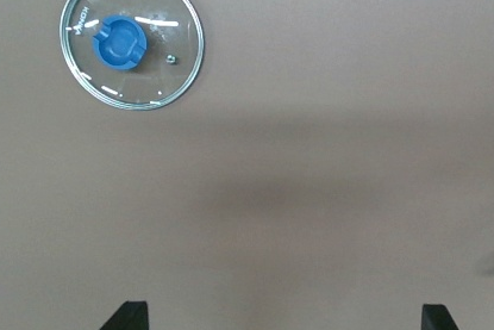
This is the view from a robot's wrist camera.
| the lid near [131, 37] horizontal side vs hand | left |
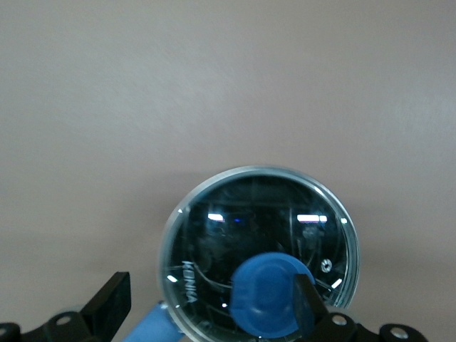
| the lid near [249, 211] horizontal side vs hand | right |
